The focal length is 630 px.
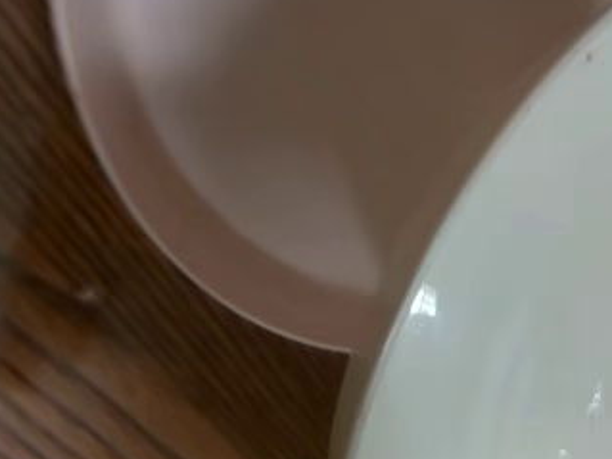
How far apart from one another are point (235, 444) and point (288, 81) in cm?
10.8

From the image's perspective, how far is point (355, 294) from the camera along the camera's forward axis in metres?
0.186

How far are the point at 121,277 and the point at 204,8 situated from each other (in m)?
0.069

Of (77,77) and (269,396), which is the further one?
(269,396)

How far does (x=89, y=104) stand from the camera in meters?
0.132

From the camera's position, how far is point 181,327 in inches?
6.73

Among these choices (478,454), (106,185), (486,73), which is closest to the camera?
(478,454)

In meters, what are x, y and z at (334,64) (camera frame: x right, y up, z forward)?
(0.008, 0.042, 0.165)

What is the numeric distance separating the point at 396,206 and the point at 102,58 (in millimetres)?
87

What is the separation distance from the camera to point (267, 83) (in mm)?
160

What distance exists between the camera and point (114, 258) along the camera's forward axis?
0.159m

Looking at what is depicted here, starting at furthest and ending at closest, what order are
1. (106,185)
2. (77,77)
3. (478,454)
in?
1. (106,185)
2. (77,77)
3. (478,454)

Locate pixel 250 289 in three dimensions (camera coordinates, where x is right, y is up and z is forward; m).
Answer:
(-0.014, -0.016, 0.164)

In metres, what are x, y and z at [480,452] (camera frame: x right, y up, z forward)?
(0.029, -0.037, 0.100)

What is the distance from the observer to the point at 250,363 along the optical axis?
0.596ft

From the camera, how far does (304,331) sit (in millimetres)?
169

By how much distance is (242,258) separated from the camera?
6.55 inches

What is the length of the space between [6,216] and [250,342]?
0.236 ft

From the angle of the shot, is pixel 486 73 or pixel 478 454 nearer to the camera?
pixel 478 454

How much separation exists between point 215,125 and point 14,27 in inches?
1.88

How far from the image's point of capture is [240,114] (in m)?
0.159

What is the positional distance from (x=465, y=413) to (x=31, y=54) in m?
0.117

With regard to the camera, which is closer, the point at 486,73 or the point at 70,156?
the point at 70,156
